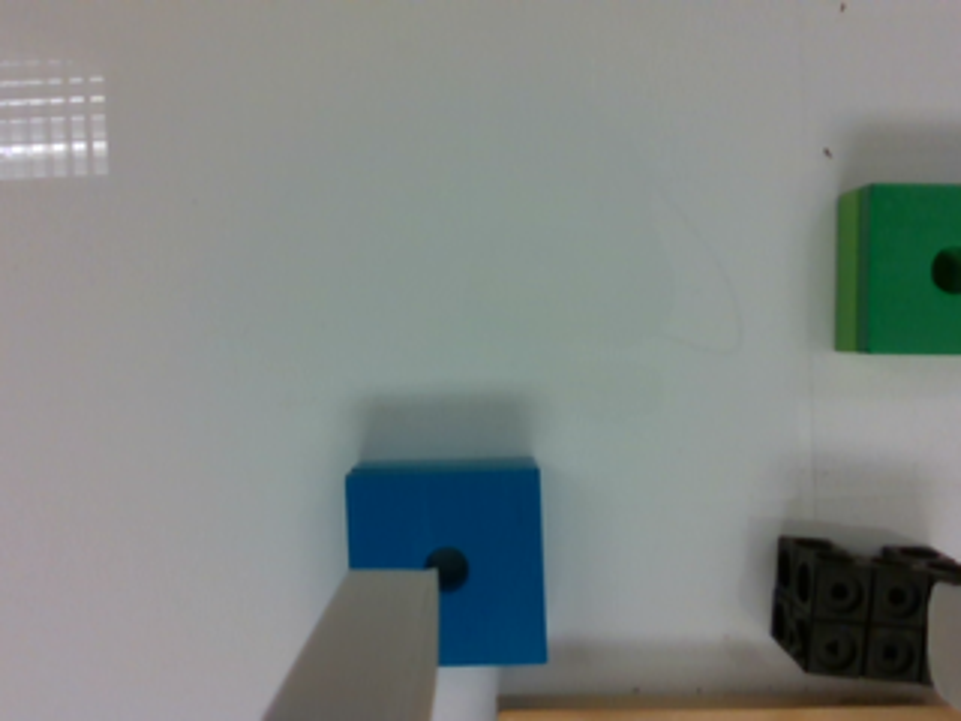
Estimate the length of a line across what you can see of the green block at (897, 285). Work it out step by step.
True span: about 5.8 cm
Endpoints: (897, 184), (897, 352)
Span in the image = 352 - 184 = 168 px
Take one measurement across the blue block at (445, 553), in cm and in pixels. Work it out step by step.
True span: about 7.0 cm
Endpoints: (442, 464), (449, 665)
Span in the image = sqrt((449 - 442)^2 + (665 - 464)^2) = 201 px
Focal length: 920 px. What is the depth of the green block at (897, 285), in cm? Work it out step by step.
Distance = focal length * true span / span in the image = 920 * 5.8 / 168 = 31.8 cm
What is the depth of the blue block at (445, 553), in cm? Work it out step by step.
Distance = focal length * true span / span in the image = 920 * 7.0 / 201 = 32.0 cm
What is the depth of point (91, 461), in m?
0.349
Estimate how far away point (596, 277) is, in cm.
34.7
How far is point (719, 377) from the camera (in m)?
0.349
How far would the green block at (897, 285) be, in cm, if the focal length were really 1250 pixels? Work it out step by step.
Distance = focal length * true span / span in the image = 1250 * 5.8 / 168 = 43.2 cm
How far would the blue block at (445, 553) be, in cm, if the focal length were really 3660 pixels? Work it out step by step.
Distance = focal length * true span / span in the image = 3660 * 7.0 / 201 = 127.5 cm
